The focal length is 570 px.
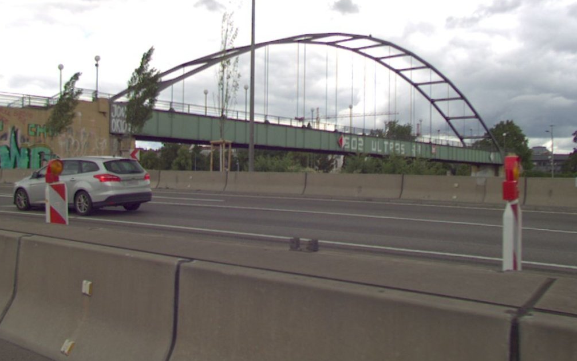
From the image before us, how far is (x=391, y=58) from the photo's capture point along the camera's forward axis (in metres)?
77.8

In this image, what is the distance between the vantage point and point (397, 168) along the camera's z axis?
20060 mm

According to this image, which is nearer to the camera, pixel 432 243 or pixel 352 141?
pixel 432 243

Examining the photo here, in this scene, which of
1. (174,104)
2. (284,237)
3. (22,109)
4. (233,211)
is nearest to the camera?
(284,237)

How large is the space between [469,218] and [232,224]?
5412 millimetres

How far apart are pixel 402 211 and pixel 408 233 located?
432 cm

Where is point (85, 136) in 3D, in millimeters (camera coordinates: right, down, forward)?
(-13995, -2962, 38074)

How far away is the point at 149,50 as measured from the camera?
27470mm

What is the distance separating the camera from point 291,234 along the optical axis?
35.4 feet

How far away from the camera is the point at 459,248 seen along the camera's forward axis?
906 cm

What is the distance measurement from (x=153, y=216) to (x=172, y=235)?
3453mm

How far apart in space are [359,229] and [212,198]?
9.41 metres

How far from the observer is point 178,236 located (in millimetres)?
10455

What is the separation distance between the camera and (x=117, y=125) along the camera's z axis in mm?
40454

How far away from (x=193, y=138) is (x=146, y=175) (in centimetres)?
3406

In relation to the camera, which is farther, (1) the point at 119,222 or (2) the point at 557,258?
(1) the point at 119,222

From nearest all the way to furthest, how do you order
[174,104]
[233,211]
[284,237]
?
[284,237] < [233,211] < [174,104]

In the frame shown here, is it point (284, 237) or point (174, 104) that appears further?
point (174, 104)

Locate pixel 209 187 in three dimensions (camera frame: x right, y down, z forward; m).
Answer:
(-3.08, 0.27, 22.01)

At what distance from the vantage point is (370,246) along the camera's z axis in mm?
9280

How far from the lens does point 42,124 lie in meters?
35.6

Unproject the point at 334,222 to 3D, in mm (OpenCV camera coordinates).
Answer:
(980, 879, 12808)

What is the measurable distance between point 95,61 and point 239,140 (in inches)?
612
